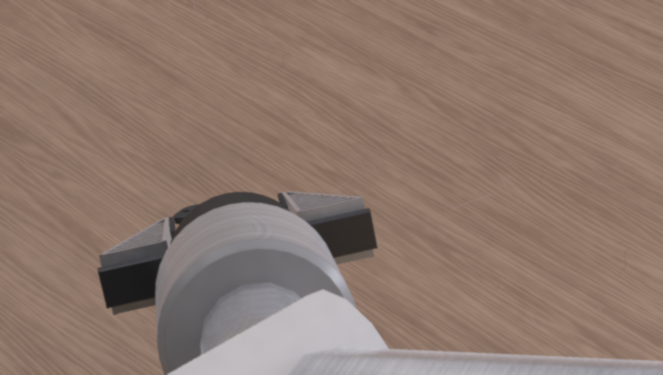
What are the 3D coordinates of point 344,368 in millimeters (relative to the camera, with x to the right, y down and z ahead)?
(4, 50, 380)

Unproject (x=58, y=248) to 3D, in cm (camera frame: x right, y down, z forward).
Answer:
(-22.4, 5.0, 111.5)

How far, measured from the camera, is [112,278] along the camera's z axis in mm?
576

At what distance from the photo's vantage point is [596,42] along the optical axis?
52.98 inches

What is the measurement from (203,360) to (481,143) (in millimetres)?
854

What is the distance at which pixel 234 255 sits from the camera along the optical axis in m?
0.471

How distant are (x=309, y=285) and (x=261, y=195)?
10.0 centimetres

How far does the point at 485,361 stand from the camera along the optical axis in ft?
1.170

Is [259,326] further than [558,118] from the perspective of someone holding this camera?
No

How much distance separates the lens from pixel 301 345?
397 millimetres

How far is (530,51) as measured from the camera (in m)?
1.331

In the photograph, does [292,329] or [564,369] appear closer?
[564,369]

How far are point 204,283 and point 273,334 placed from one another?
0.077 m

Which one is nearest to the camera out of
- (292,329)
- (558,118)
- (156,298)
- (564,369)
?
(564,369)

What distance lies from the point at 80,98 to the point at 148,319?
285mm

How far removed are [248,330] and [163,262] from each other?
4.70 inches

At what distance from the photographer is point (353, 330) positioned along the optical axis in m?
0.402

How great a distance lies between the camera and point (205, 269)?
0.471m

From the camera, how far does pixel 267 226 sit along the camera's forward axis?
49.3 centimetres

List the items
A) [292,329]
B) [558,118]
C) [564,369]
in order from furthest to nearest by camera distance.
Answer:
[558,118] > [292,329] > [564,369]

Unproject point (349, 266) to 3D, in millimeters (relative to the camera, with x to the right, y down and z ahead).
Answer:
(14, 65, 1110)

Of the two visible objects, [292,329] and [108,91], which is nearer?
[292,329]

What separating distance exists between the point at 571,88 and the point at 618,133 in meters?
0.073
